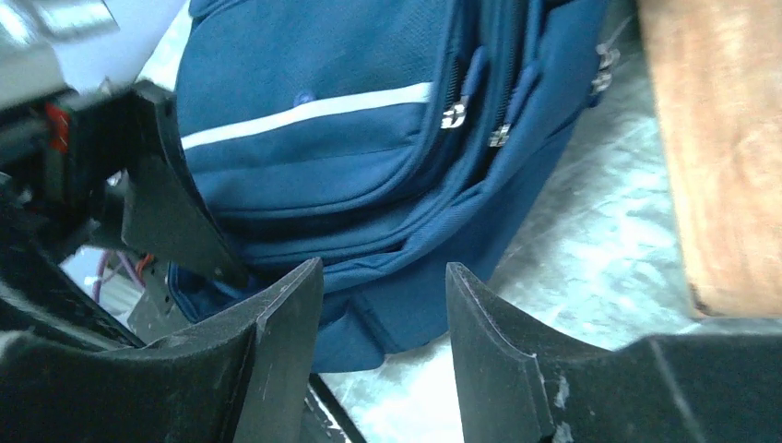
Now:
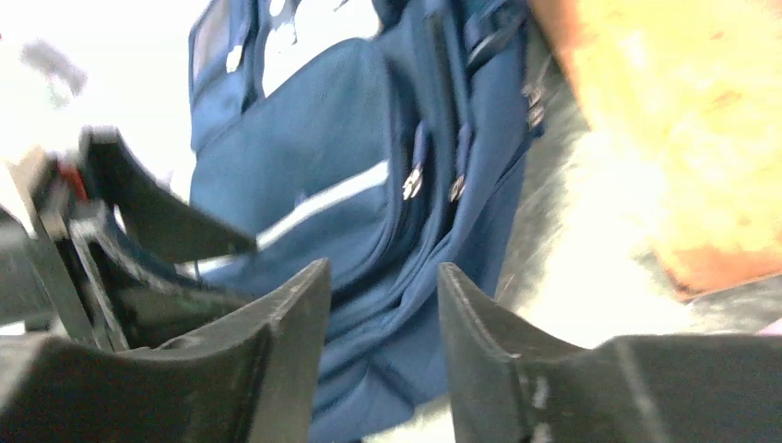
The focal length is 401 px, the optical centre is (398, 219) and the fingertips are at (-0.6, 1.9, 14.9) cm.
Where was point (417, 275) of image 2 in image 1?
[430, 221]
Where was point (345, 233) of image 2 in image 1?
[356, 150]
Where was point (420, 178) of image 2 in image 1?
[465, 110]
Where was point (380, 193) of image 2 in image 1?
[413, 117]
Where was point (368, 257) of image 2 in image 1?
[379, 185]
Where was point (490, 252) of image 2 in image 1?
[508, 217]
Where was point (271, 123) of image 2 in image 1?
[296, 2]
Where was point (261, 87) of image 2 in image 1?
out of view
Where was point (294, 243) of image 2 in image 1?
[287, 146]
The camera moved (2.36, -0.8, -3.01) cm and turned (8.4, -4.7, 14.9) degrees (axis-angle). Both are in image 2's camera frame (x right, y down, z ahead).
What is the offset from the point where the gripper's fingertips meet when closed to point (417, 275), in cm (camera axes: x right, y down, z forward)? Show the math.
Same point in image 1: (430, 221)
Lens distortion: small
With the camera's turn undone = (430, 221) rotated by (-8.4, 4.7, -14.9) degrees = (471, 267)
Parallax in x = 471 − 417 = 54 px
Pixels from centre = 471 − 398 = 73 px
Depth = (focal length × move right − pixels from centre × move ahead) ÷ parallax = (401 × 2.36 − 73 × (-3.01)) ÷ 54 = (946.36 − (-219.73)) ÷ 54 = 1166.09 ÷ 54 = 21.6 cm
Right of the camera = (x − centre x) × depth ÷ focal length = (417 − 398) × 21.6 ÷ 401 = 1.0 cm
Down from the camera = (y − centre y) × depth ÷ focal length = (275 − 219) × 21.6 ÷ 401 = 3.0 cm
From the fingertips = (right, down, depth) − fingertips = (1.0, 3.0, 21.6) − (-0.6, 1.9, 14.9) = (1.6, 1.1, 6.7) cm
Between the fingers? no
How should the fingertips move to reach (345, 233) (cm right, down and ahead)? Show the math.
Same point in image 1: (356, 150)
Lens distortion: small
With the camera's turn undone = (356, 150) rotated by (-8.4, 4.7, -14.9) degrees = (381, 218)
Parallax in x = 381 − 345 = 36 px
Pixels from centre = 381 − 398 = -17 px
Depth = (focal length × move right − pixels from centre × move ahead) ÷ parallax = (401 × 2.36 − (-17) × (-3.01)) ÷ 36 = (946.36 − 51.17) ÷ 36 = 895.19 ÷ 36 = 24.9 cm
Right of the camera = (x − centre x) × depth ÷ focal length = (345 − 398) × 24.9 ÷ 401 = -3.3 cm
Down from the camera = (y − centre y) × depth ÷ focal length = (233 − 219) × 24.9 ÷ 401 = 0.9 cm
From the fingertips = (right, down, depth) − fingertips = (-3.3, 0.9, 24.9) − (-0.6, 1.9, 14.9) = (-2.7, -1.0, 10.0) cm
Between the fingers? no
